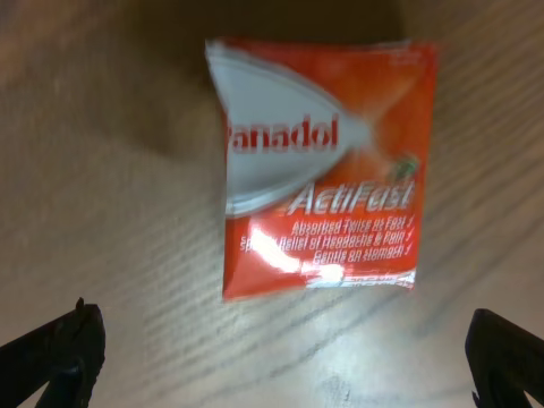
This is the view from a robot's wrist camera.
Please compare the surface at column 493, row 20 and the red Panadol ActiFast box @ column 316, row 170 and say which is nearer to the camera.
red Panadol ActiFast box @ column 316, row 170
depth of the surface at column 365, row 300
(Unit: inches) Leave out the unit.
6.3
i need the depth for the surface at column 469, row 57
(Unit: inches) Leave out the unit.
5.2
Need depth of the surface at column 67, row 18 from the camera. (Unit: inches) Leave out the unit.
5.3
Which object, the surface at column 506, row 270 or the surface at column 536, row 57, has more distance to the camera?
surface at column 506, row 270
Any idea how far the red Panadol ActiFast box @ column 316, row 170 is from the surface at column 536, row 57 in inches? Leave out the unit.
3.9
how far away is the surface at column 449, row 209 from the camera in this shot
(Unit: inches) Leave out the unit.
5.9
